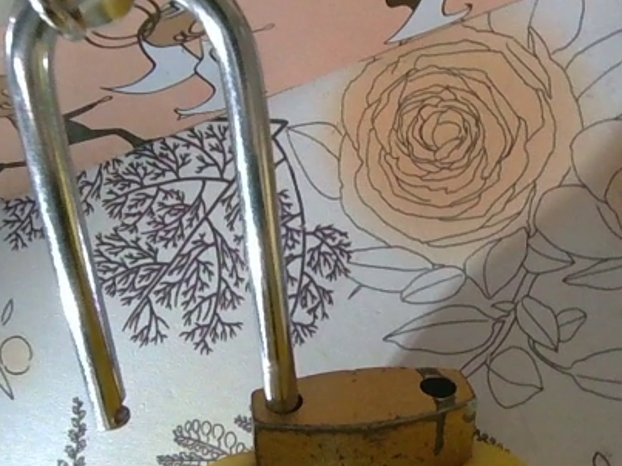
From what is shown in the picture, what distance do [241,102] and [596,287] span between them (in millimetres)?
64

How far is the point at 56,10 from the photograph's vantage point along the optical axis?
0.059 metres

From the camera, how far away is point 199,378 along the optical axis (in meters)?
0.107

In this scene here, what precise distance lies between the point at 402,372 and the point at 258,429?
0.96 inches

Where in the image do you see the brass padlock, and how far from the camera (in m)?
[354, 457], 0.080 m

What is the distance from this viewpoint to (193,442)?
0.106 metres

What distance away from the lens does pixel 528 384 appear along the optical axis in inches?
3.71

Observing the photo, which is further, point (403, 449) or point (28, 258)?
point (28, 258)

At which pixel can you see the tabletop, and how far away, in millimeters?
(616, 358), 92 millimeters

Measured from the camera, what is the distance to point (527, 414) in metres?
0.094

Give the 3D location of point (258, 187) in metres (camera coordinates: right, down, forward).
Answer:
(-0.006, -0.005, 0.072)

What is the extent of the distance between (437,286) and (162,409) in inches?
2.12

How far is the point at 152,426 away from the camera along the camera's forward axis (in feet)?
0.356

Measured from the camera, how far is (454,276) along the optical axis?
99 mm

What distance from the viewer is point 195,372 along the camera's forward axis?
0.108 metres

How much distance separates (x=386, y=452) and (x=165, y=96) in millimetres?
63

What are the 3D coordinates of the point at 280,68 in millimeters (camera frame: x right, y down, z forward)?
(-5, -27, 101)

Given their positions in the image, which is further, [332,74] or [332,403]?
[332,74]
